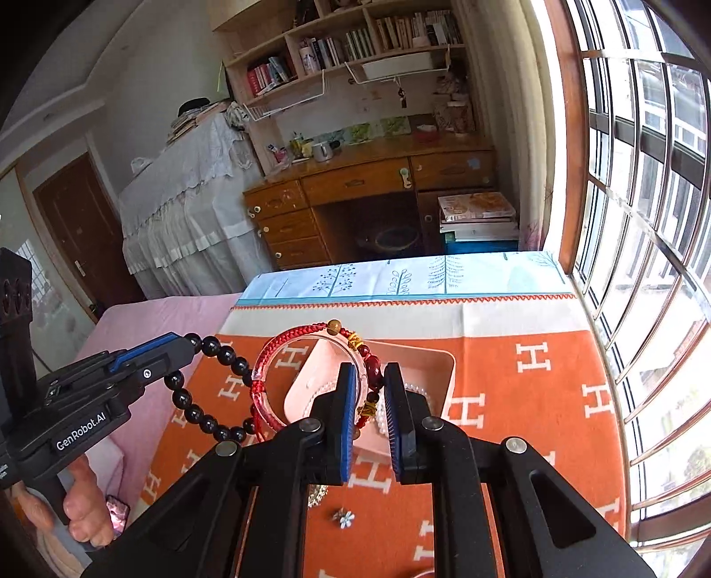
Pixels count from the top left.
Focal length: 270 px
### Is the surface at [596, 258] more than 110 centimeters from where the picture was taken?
No

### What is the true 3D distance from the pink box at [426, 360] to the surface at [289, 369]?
20.6 centimeters

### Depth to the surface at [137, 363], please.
10.9 centimeters

